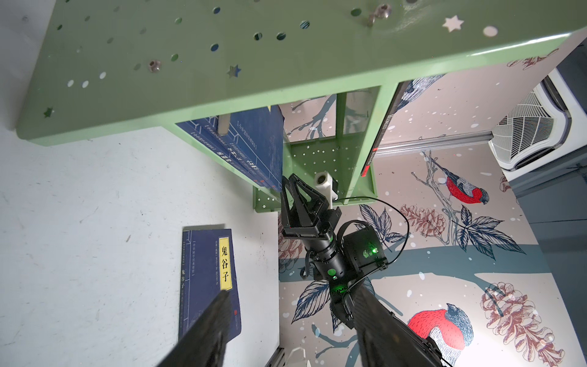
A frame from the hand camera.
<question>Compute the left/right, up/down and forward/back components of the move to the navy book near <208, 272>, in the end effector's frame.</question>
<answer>Left by 14.1 cm, down by 20.5 cm, forward by 19.0 cm</answer>
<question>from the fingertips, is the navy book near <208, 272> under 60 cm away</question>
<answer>Yes</answer>
